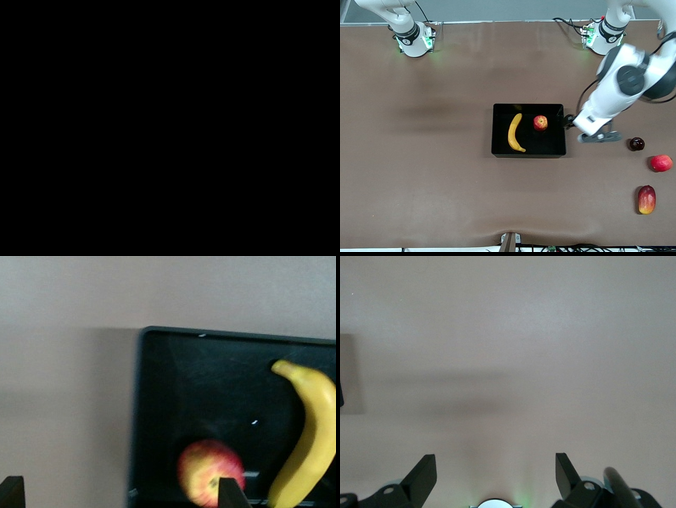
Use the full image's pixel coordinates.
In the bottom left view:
In order to align with the box at 207,383, should the arm translate left or right?
A. right
B. left
A. right

lateral offset of the banana at 312,428 from the gripper fingers?
A. left: 8.3 in
B. right: 8.3 in
B. right: 8.3 in

my fingertips and the apple at 203,469, less than 20 in apart?
A. No
B. Yes
B. Yes

By how much should the gripper move forward to bring its tips level with the banana at 312,428?
A. 29.7 in
B. 54.9 in
C. 8.7 in
D. 16.0 in
C. 8.7 in

